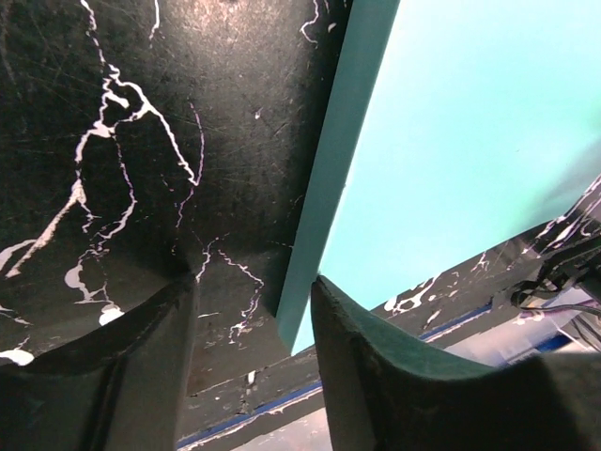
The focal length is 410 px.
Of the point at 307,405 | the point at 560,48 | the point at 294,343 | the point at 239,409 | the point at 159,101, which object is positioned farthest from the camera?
the point at 307,405

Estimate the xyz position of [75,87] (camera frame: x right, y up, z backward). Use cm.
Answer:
(-4.8, 3.0, -8.2)

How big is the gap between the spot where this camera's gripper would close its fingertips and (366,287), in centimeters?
6.5

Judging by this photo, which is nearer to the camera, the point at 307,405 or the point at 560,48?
the point at 560,48

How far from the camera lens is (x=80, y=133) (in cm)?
8.9

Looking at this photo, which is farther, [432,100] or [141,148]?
[432,100]

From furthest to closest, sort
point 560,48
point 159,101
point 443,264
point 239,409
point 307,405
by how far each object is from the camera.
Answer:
1. point 307,405
2. point 239,409
3. point 443,264
4. point 560,48
5. point 159,101

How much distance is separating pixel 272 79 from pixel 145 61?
3.3cm

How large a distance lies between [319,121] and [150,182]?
0.054m

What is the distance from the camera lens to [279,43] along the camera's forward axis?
0.100 meters

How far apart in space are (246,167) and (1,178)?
0.064 metres

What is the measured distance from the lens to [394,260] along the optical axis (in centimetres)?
18.9

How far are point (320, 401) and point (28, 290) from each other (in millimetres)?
273

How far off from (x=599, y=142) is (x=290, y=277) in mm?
187

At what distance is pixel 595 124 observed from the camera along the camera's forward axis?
0.213m

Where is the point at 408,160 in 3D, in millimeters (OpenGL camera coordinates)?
(35, 21, -136)

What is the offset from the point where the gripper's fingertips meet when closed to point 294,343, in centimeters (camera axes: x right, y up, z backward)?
(1.5, -3.6, -4.1)

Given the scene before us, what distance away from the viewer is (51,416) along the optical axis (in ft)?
0.158

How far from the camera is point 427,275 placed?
0.763 ft

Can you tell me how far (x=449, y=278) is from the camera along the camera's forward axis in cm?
28.3

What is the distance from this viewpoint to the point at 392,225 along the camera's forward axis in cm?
16.3

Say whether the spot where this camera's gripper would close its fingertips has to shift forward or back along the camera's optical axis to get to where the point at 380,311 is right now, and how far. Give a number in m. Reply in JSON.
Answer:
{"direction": "forward", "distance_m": 0.113}

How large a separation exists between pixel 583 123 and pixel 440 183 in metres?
0.095

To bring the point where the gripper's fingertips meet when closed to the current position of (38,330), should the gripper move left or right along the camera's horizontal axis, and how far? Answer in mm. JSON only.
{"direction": "left", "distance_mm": 67}

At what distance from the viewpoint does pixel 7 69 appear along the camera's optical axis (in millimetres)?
73

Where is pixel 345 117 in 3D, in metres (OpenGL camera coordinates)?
(0.012, 0.030, -0.117)

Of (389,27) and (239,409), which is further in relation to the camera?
(239,409)
